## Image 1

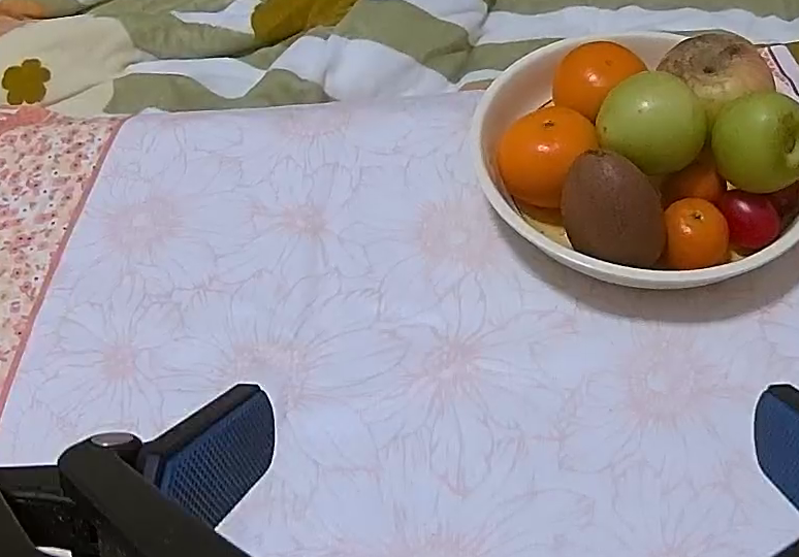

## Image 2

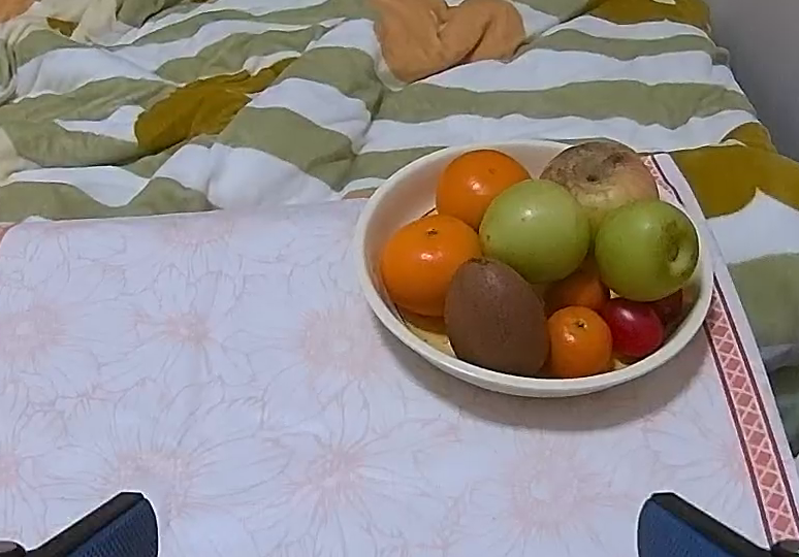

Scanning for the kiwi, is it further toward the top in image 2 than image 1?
no
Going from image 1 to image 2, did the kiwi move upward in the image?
no
